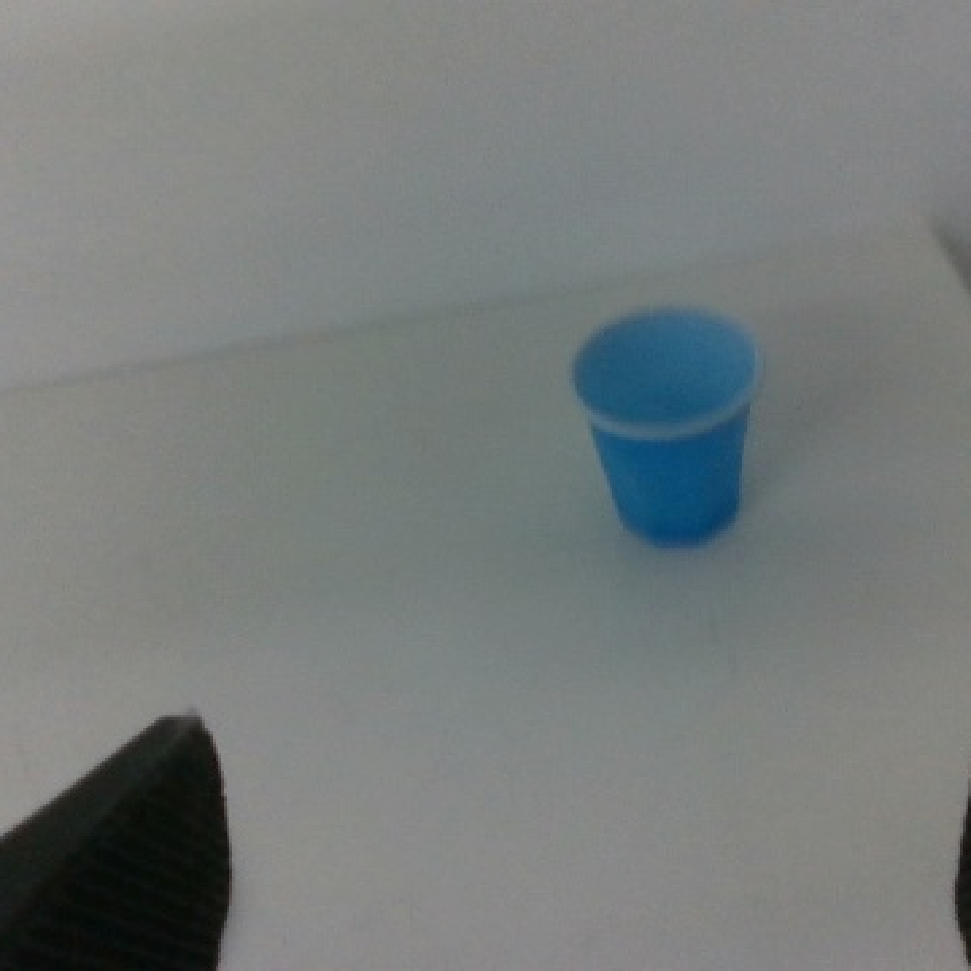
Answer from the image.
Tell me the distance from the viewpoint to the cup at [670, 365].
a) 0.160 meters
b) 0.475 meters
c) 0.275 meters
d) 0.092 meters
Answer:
b
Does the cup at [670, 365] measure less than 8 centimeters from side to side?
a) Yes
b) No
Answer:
a
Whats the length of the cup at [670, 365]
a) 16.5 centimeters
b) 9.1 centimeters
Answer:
b
